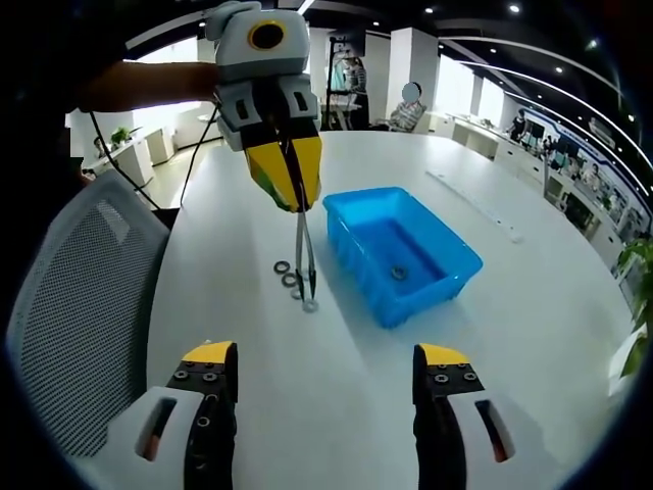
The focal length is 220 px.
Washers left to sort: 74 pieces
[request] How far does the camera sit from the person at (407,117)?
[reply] 1.780 metres
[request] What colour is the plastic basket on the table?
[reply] The plastic basket is blue.
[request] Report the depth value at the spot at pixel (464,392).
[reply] 0.074 metres
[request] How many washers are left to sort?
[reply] There are 74 pieces left to sort.
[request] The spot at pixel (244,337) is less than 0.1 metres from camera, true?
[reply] no
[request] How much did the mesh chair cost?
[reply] Can't tell from the photo.
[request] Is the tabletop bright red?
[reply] No, the tabletop is white.
